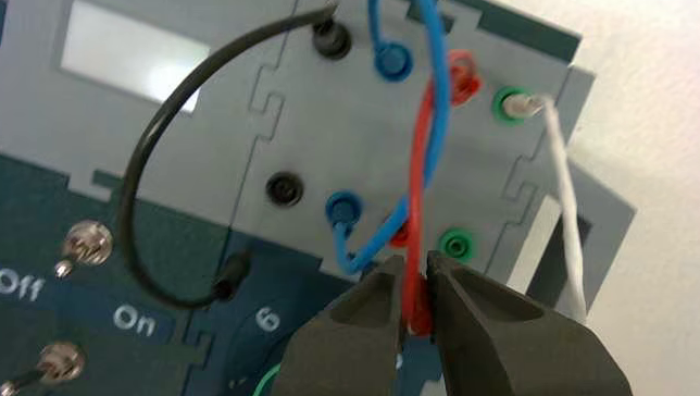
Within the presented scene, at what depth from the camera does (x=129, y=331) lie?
0.195m

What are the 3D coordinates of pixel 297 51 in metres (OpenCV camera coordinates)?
(-0.018, -0.052, 0.165)

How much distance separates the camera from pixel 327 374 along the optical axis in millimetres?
73

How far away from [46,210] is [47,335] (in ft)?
0.174

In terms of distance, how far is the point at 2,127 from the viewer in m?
0.178

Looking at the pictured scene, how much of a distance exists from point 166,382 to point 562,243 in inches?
6.85

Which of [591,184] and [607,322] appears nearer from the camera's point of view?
[591,184]

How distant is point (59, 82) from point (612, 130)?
262 mm

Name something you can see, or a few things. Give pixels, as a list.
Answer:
- white wire (566,200)
- blue wire (432,14)
- black wire (154,135)
- red wire (416,161)

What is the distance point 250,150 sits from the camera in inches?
6.86

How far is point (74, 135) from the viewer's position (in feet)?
0.582

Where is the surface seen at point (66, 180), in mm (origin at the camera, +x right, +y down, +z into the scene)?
(-105, -7, 182)

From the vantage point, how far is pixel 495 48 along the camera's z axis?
0.525 feet

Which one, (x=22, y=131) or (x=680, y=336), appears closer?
(x=22, y=131)

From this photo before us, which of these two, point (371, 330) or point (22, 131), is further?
point (22, 131)

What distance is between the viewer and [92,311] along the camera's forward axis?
0.194 m

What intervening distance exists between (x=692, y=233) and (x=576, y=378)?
0.254 metres

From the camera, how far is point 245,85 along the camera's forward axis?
16.9 cm
